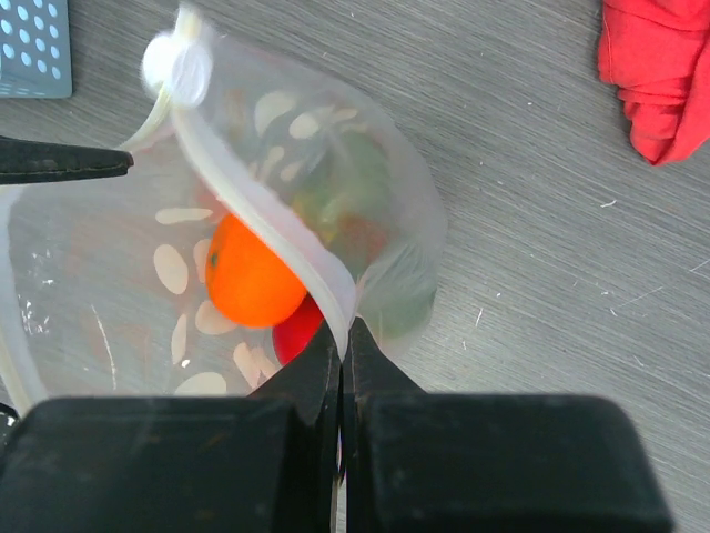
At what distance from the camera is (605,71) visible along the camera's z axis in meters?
0.319

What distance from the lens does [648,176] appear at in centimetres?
34.3

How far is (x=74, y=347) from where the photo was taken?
1.265 feet

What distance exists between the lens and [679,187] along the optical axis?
34.3 centimetres

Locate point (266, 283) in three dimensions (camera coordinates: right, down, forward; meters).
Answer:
(-0.047, 0.007, 0.249)

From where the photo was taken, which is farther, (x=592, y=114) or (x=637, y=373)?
(x=637, y=373)

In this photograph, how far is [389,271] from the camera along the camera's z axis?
0.348 meters

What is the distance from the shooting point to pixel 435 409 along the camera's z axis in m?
0.034

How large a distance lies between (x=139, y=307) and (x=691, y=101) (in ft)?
1.465

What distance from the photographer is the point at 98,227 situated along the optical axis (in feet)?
1.200

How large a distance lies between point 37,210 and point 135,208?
0.086 meters

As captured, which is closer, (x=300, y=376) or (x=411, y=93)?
(x=300, y=376)

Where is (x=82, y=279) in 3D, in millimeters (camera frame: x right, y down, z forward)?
(-231, 7, 375)

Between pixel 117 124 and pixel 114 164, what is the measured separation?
0.299 metres

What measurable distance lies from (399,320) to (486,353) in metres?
0.080

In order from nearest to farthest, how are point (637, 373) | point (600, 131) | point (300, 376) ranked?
point (300, 376) < point (600, 131) < point (637, 373)

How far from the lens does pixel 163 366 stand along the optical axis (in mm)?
381
